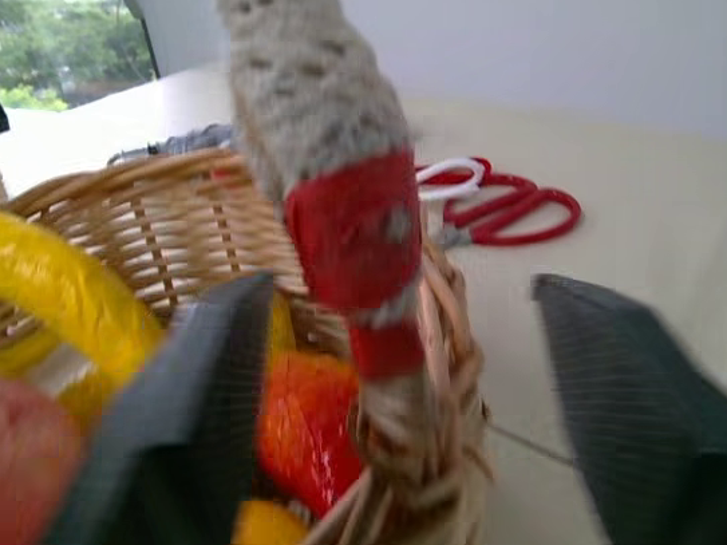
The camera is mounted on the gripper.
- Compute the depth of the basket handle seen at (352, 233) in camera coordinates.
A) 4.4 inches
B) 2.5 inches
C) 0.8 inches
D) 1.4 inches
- B
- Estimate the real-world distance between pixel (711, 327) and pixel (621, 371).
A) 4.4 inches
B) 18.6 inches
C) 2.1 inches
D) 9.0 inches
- D
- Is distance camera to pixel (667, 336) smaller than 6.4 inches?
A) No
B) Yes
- B
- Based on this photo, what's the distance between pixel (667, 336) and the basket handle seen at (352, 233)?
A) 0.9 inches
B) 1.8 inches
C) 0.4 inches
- B
